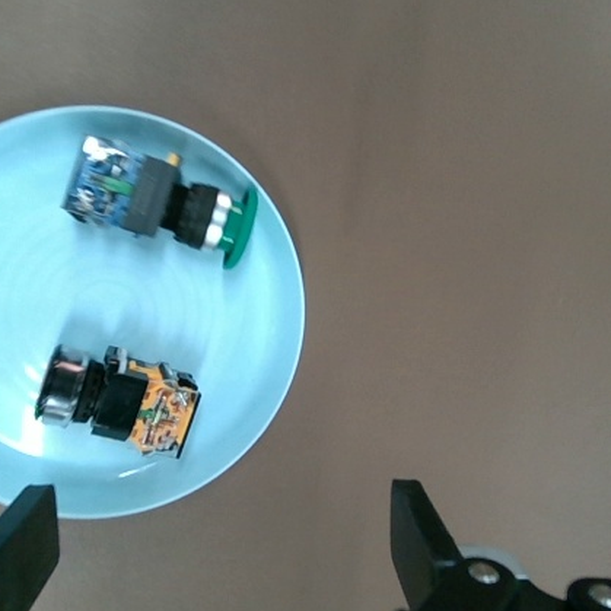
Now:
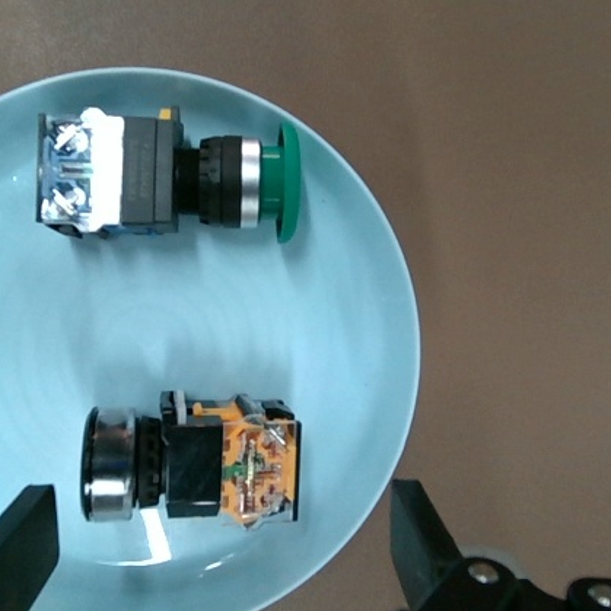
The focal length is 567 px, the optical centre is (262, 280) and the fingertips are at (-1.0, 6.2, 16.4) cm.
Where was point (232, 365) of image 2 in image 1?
[164, 340]
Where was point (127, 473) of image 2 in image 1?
[74, 396]
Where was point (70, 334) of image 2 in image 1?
[53, 286]
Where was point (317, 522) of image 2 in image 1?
[190, 464]
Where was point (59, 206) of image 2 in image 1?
[81, 202]
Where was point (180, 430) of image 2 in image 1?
[118, 377]
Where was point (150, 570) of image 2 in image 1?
[63, 467]
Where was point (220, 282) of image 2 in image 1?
[173, 280]
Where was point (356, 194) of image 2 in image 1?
[286, 250]
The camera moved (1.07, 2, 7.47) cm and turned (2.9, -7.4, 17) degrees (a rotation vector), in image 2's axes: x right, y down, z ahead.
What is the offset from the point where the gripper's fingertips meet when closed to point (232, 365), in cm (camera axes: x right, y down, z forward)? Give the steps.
In image 1: (164, 340)
Lens distortion: small
With the camera's turn undone = (164, 340) rotated by (-2.9, 7.4, -17) degrees = (263, 383)
Shift in x = 263 - 232 = 31 px
Pixels from centre = 263 - 262 = 1 px
Depth = (focal length * move right - pixels from centre * move ahead) / shift = (567 * 1.07 - 1 * 7.47) / 31 = (606.69 - 7.47) / 31 = 599.22 / 31 = 19.3 cm
Right of the camera = (x - centre x) * depth / focal length = (232 - 262) * 19.3 / 567 = -1.0 cm
Down from the camera = (y - centre y) * depth / focal length = (365 - 280) * 19.3 / 567 = 2.9 cm
Offset = (right, down, depth) - fingertips = (-1.0, 2.9, 19.3) - (-1.0, 6.2, 16.4) = (0.0, -3.3, 2.9) cm
Between the fingers? no
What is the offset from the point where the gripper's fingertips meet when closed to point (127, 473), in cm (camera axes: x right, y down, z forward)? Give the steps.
In image 1: (74, 396)
Lens distortion: small
With the camera's turn undone = (74, 396) rotated by (-2.9, 7.4, -17) degrees = (194, 461)
Shift in x = 194 - 127 = 67 px
Pixels from centre = 194 - 262 = -68 px
Depth = (focal length * move right - pixels from centre * move ahead) / shift = (567 * 1.07 - (-68) * 7.47) / 67 = (606.69 - (-507.96)) / 67 = 1114.65 / 67 = 16.6 cm
Right of the camera = (x - centre x) * depth / focal length = (127 - 262) * 16.6 / 567 = -4.0 cm
Down from the camera = (y - centre y) * depth / focal length = (473 - 280) * 16.6 / 567 = 5.7 cm
Offset = (right, down, depth) - fingertips = (-4.0, 5.7, 16.6) - (-1.0, 6.2, 16.4) = (-3.0, -0.5, 0.2) cm
Between the fingers? maybe
